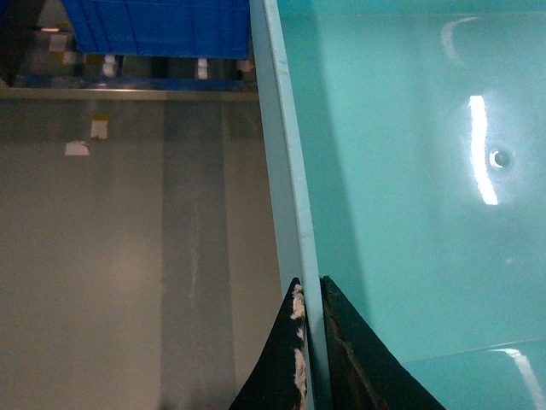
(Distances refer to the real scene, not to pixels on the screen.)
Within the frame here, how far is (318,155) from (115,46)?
2.704 ft

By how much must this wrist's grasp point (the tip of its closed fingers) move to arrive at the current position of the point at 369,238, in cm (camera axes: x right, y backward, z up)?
(4.3, -9.8, 0.7)

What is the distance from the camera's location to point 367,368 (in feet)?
0.215

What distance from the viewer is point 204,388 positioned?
84.7 cm

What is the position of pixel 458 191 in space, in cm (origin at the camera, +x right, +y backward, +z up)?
(11.0, -21.2, 1.2)

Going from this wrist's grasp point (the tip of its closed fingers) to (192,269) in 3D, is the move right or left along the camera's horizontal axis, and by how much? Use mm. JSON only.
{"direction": "left", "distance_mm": 236}

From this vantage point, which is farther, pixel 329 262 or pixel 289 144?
pixel 329 262

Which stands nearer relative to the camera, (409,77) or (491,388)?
(491,388)

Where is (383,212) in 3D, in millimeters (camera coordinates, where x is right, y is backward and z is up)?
(61, -203, 0)

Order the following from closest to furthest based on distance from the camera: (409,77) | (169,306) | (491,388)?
(491,388), (409,77), (169,306)

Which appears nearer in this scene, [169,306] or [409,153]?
[409,153]

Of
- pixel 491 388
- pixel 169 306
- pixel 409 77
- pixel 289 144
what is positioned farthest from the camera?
pixel 169 306

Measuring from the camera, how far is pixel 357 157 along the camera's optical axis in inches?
8.19

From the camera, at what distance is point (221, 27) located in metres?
0.784

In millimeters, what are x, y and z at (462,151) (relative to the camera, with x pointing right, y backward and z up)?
(116, -217, 38)

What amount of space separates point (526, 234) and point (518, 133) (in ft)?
0.219

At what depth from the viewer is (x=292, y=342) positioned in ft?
0.233

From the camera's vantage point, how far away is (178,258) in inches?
35.70

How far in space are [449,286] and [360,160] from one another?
0.090m

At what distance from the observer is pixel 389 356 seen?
6.7cm

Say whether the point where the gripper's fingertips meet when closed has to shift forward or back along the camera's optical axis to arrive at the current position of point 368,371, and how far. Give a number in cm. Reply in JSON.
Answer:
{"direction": "back", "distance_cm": 3.5}

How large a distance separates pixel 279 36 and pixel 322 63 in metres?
0.126

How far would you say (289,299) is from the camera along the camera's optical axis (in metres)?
0.081

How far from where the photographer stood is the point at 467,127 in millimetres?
221

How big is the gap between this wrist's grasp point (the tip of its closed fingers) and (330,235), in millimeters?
98

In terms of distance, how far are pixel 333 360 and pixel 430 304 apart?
5.45 inches

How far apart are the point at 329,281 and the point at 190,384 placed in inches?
35.04
